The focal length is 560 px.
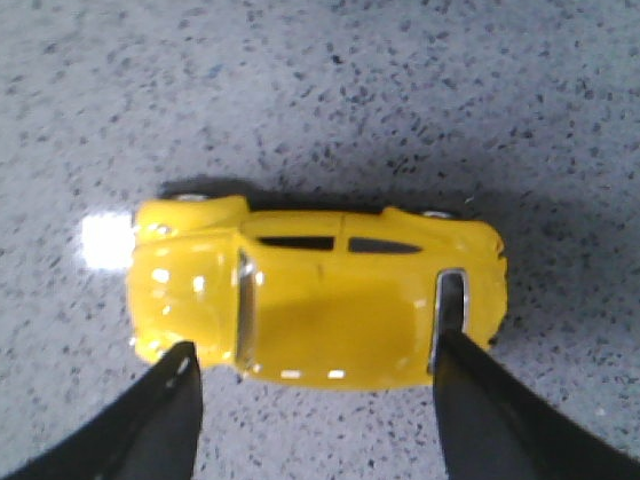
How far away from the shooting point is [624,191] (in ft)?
0.531

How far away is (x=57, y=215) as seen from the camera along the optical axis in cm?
17.1

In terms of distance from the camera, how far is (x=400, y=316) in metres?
0.136

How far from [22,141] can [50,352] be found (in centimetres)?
6.6

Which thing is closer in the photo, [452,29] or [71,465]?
[71,465]

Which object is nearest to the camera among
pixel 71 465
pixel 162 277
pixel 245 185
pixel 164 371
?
pixel 71 465

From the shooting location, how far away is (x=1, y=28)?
0.526 feet

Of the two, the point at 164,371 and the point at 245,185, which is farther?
the point at 245,185

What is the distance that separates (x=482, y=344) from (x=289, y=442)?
7.3cm

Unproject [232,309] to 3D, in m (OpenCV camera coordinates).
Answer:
(-0.022, 0.017, 0.141)

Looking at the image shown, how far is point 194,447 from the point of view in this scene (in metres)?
0.105

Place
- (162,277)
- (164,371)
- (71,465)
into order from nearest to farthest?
(71,465) < (164,371) < (162,277)

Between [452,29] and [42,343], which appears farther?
[42,343]

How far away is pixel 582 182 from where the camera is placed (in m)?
0.162

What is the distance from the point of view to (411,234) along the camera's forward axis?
0.141 metres

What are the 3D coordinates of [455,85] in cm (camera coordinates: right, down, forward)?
(3.8, -4.3, 15.8)

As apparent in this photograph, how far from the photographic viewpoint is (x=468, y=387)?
0.093m

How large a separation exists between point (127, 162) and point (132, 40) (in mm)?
34

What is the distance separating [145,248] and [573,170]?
0.393 ft

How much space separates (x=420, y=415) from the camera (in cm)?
17.8

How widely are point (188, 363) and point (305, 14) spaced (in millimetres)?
102

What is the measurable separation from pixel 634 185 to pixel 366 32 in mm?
87

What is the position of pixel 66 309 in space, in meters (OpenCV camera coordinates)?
(-0.079, 0.022, 0.176)
